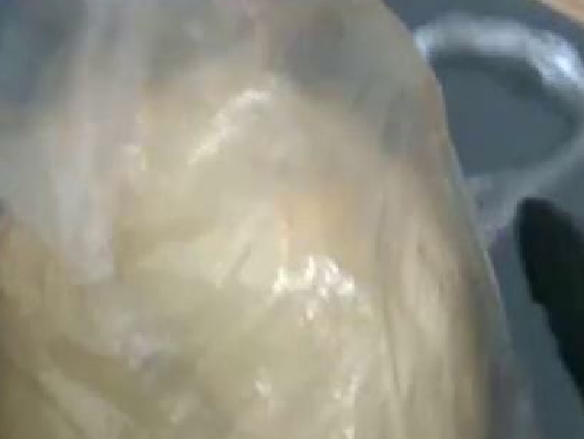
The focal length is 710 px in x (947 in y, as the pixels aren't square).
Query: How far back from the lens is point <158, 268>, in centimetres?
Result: 8.5
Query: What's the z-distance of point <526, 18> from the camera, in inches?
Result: 7.7
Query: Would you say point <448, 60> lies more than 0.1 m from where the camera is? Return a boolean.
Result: true
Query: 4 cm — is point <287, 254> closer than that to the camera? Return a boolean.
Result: false
